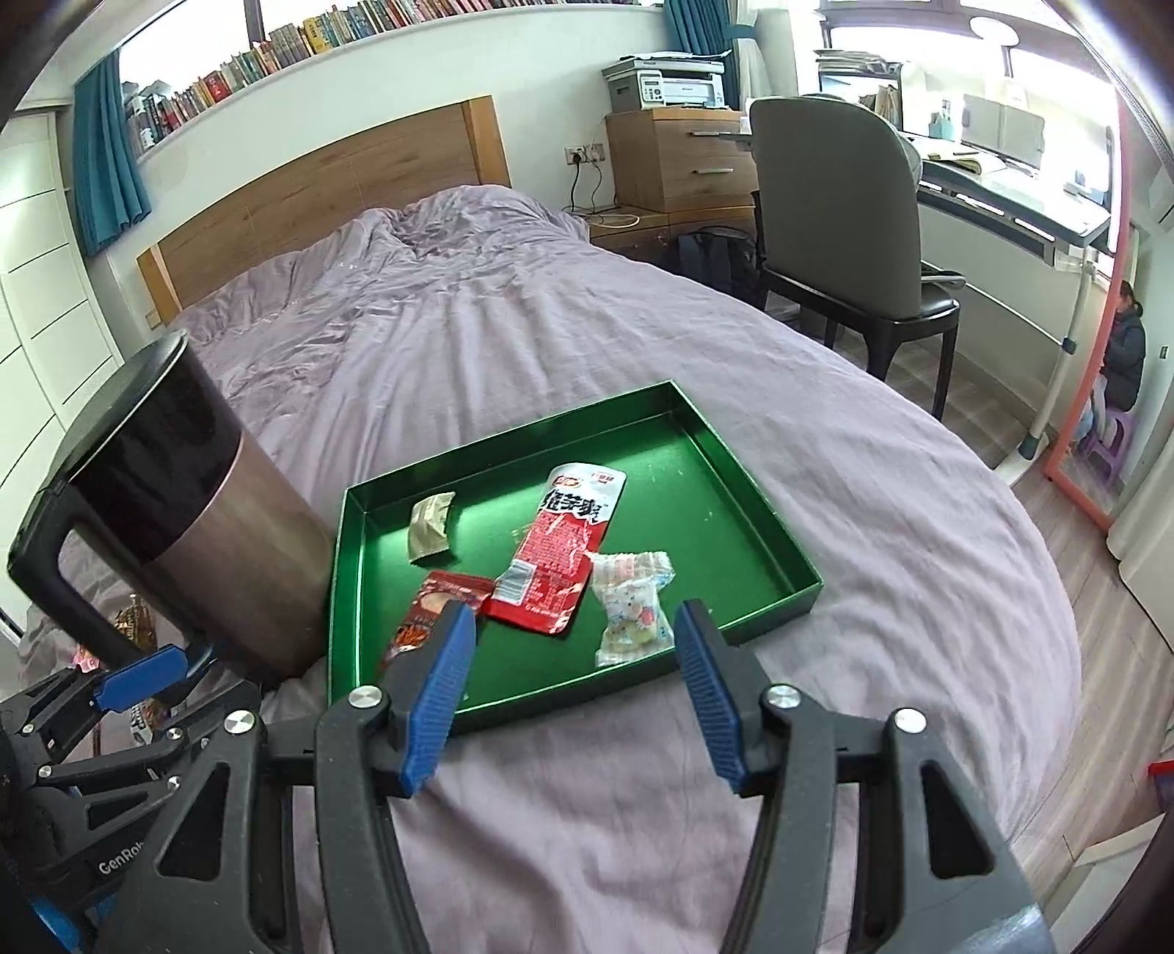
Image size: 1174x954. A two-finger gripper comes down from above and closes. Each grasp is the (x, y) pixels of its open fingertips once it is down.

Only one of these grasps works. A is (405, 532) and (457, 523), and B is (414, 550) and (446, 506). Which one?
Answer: A

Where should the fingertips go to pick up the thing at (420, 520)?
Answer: [[404, 532], [459, 522]]

